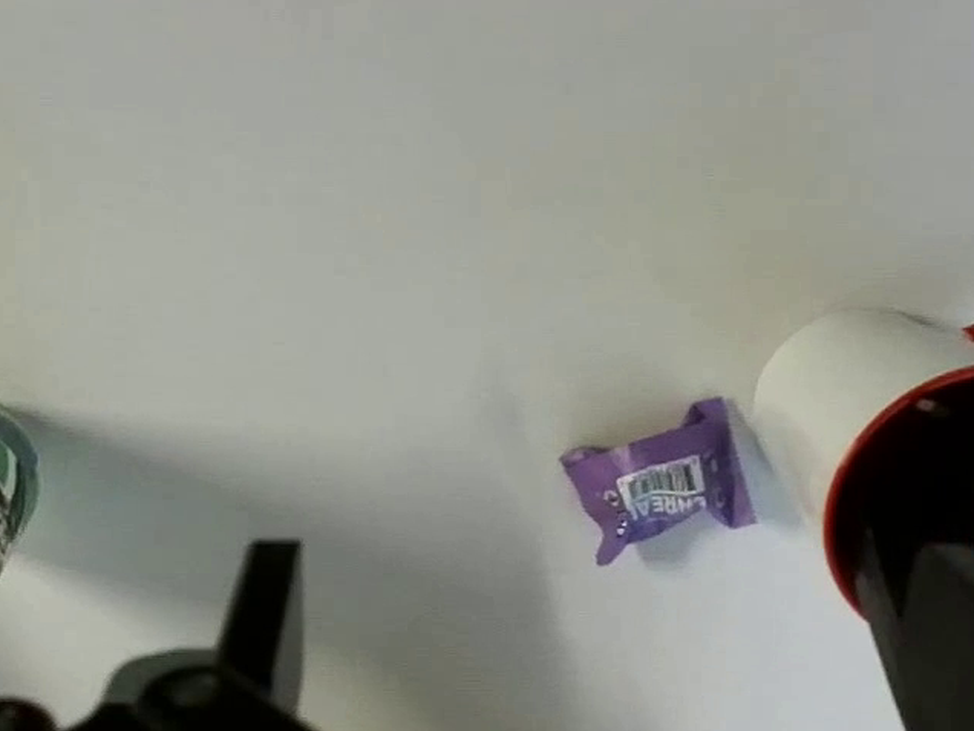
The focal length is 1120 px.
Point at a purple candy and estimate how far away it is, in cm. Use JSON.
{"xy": [665, 480], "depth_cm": 40.8}
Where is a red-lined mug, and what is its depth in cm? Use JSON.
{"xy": [869, 357], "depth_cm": 34.8}
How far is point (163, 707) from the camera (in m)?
0.112
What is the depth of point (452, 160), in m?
0.395
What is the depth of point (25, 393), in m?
0.430
